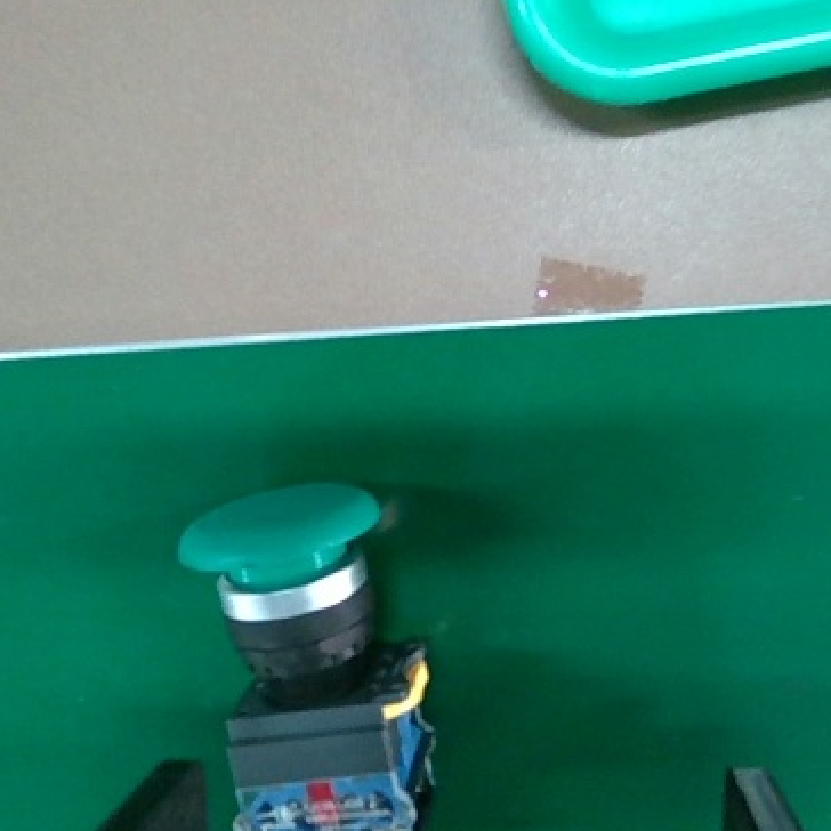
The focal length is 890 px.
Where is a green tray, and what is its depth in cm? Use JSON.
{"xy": [633, 7], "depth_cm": 22.9}
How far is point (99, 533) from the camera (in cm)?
19.1
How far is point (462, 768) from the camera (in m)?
0.20
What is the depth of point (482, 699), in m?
0.19
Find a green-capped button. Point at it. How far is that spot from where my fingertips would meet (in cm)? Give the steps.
Where the fingertips would meet: at (472, 788), depth ≈ 16.4 cm
Green-capped button: at (279, 537), depth ≈ 16.9 cm
Forward = object depth - fingertip depth = 16.9 - 16.4 = 0.5 cm
Right of the fingertips ≈ -3.7 cm
Down from the fingertips ≈ -4.6 cm
Total distance = √(forward² + right² + down²) = √(0.5² + (-3.7)² + (-4.6)²) = 5.9 cm
